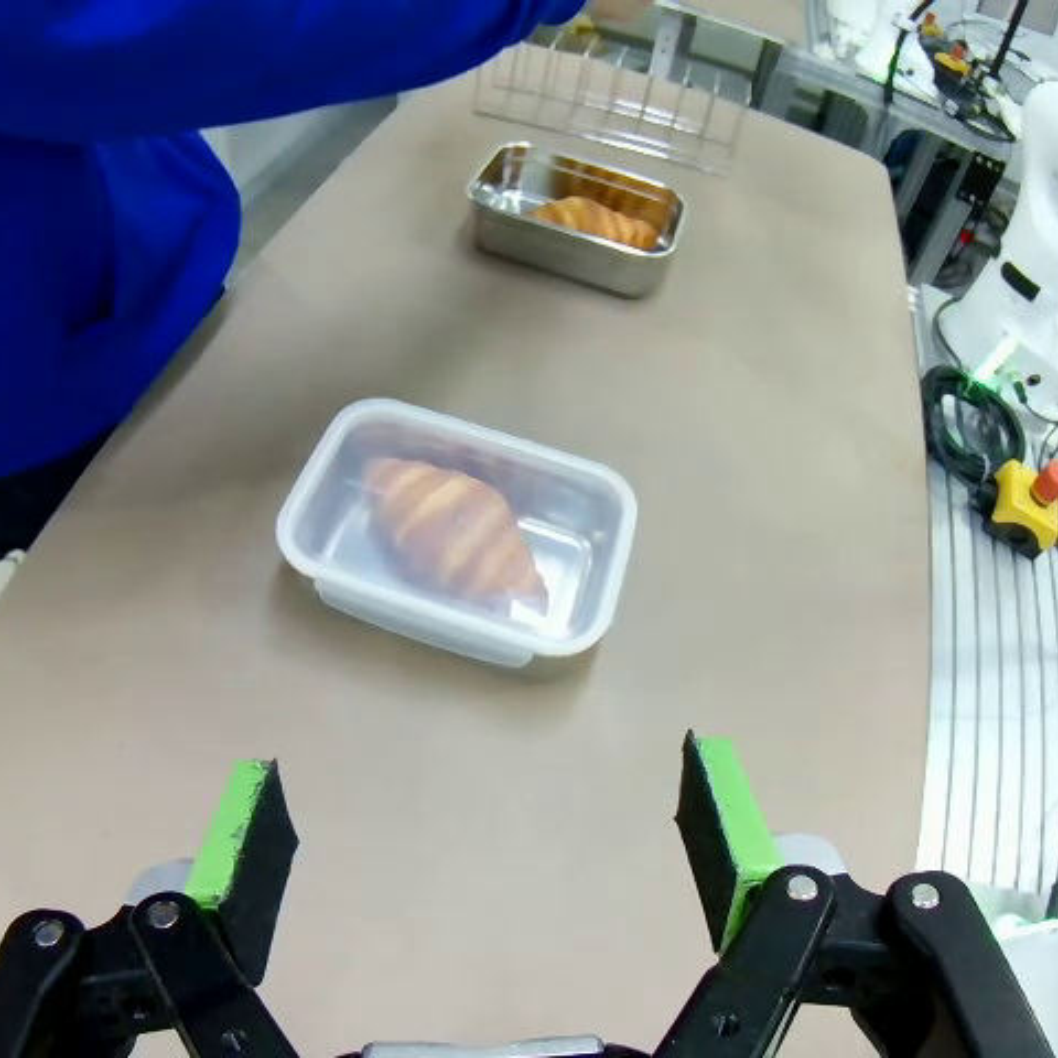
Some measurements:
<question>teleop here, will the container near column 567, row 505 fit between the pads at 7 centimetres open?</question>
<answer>no</answer>
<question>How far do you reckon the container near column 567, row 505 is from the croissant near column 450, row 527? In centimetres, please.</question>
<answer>It comes to 8.1 centimetres.</answer>
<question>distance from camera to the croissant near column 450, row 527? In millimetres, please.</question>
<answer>Estimated at 472 millimetres.</answer>
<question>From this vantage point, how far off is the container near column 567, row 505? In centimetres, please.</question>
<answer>Looks like 50.3 centimetres.</answer>
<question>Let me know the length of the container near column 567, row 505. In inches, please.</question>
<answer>It measures roughly 7.8 inches.</answer>
